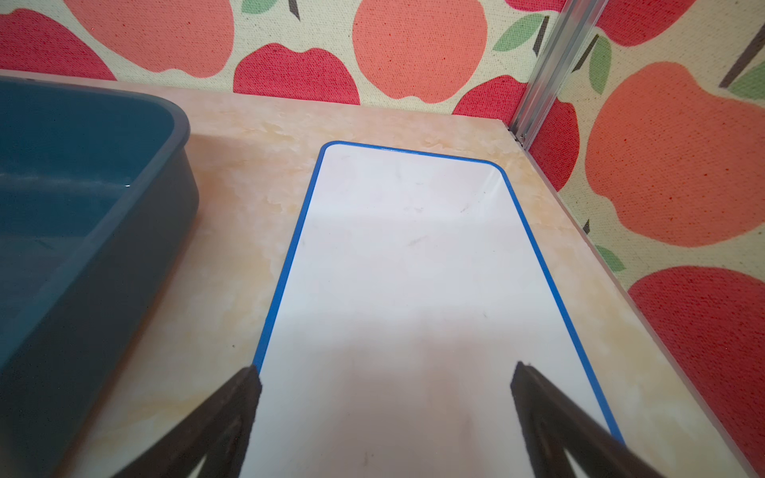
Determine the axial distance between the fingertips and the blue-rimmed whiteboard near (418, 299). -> approx. 9.5 cm
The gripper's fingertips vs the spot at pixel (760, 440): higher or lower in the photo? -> higher
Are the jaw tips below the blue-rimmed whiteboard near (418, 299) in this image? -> yes
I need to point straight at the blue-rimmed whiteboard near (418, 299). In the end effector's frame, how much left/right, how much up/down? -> right 2.6 cm / down 4.1 cm
